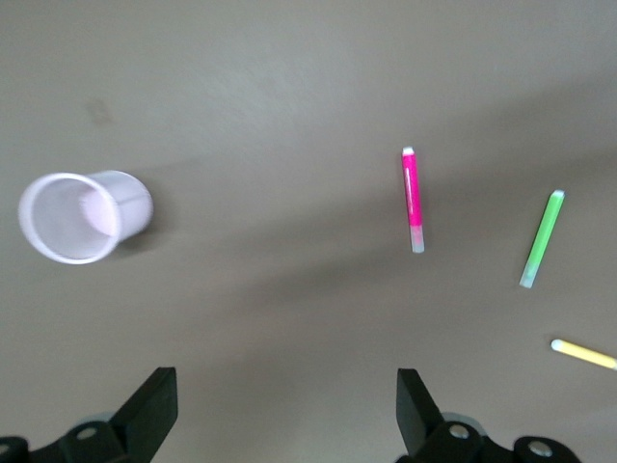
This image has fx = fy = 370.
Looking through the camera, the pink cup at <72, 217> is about 0.410 m away.
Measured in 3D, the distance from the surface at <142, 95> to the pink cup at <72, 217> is 0.155 m.
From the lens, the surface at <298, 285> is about 0.485 m away.
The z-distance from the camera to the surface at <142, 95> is 0.414 m.
